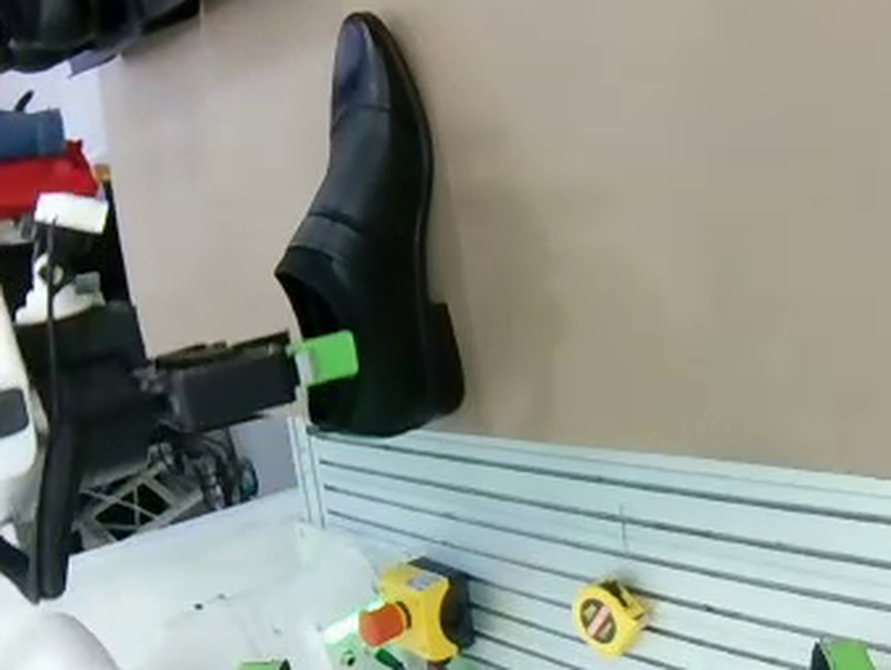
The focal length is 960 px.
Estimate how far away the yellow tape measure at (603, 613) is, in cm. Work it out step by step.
Real size ≈ 6.1 cm
Edges: (580, 590), (632, 642)
Size in pixels = √((632 - 580)² + (642 - 590)²) = 74 px
Distance from the camera = focal length · real size / size in pixels = 960 · 6.1 / 74 = 79.1 cm
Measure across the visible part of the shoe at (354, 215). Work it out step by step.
Real size ≈ 24.4 cm
Edges: (335, 68), (385, 436)
Size in pixels = √((385 - 335)² + (436 - 68)²) = 371 px
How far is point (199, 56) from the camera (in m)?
0.803
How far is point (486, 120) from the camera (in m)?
0.556
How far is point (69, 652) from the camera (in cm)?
83.3
